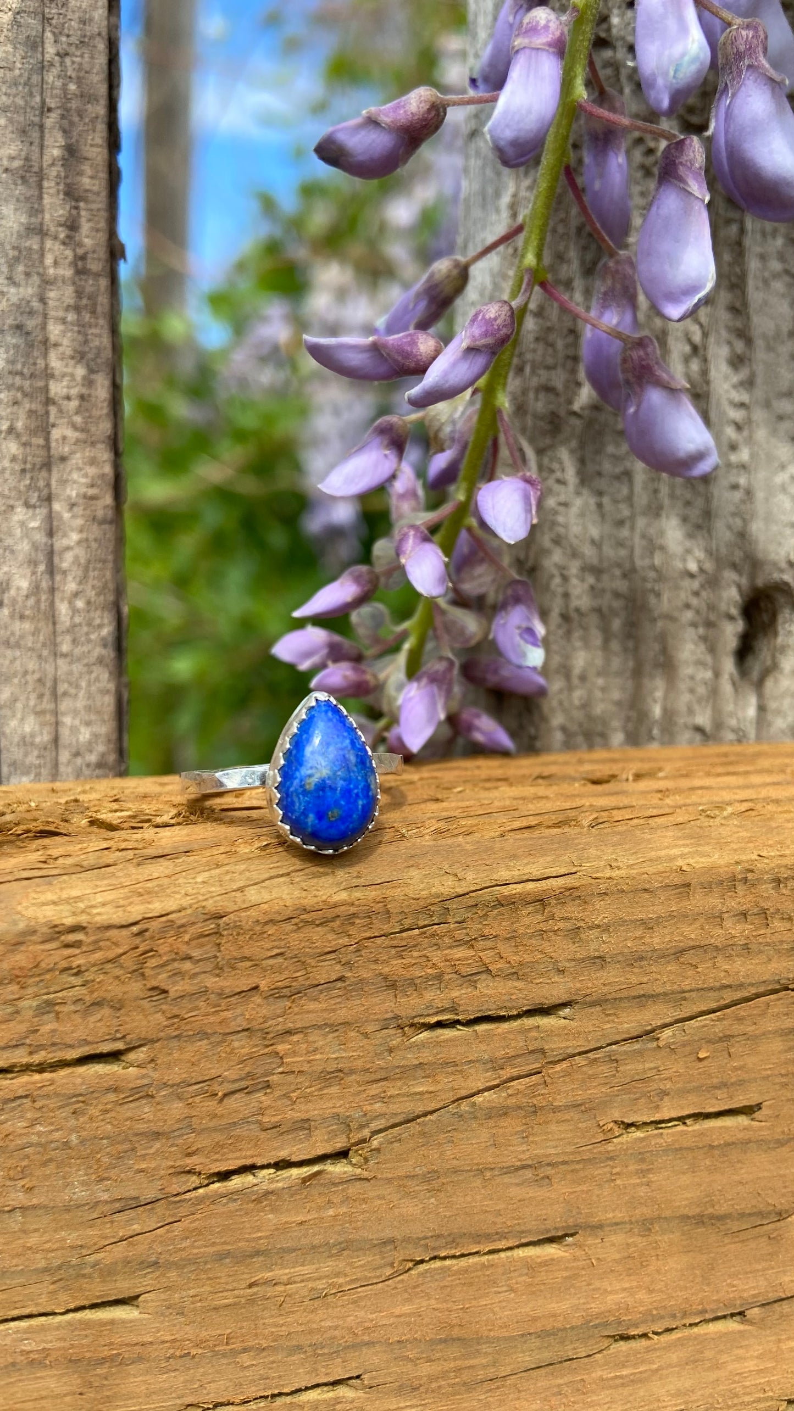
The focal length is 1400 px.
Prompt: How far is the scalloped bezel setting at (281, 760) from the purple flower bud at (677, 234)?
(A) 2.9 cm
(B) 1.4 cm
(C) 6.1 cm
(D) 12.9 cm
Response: (C) 6.1 cm

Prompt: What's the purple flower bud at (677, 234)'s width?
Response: 0.6 cm

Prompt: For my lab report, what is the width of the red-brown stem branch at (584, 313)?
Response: 0.1 cm

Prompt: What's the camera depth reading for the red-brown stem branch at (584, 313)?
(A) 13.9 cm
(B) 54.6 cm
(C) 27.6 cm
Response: (A) 13.9 cm

